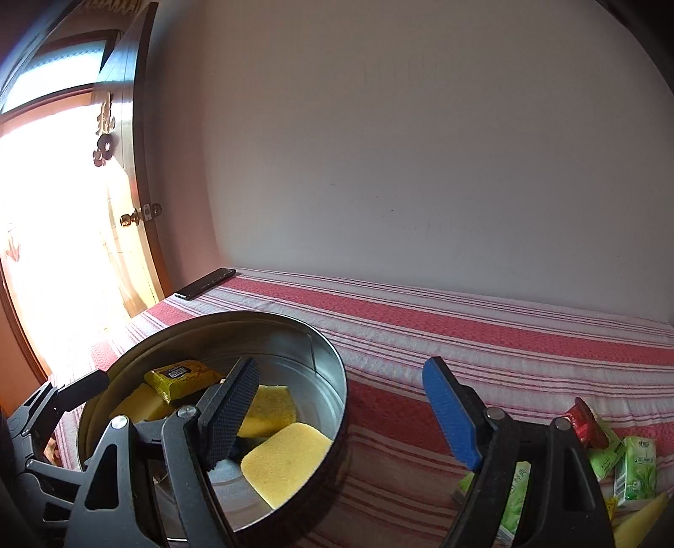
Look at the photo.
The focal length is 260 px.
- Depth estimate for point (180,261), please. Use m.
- 0.839 metres or so.
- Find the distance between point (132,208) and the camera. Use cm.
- Estimated at 63.0 centimetres.
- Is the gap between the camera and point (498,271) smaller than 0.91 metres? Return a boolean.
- True
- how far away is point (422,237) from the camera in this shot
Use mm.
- Maybe 430 millimetres.
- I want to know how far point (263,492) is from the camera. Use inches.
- Approximately 5.1 inches.
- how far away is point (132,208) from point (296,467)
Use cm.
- Estimated: 91.4 centimetres.
